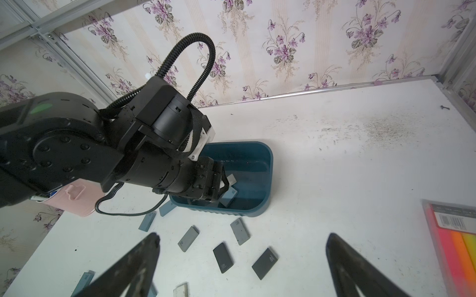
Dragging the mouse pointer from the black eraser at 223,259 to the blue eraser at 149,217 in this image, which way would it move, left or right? left
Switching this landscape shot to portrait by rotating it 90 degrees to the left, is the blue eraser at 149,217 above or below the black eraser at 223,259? below
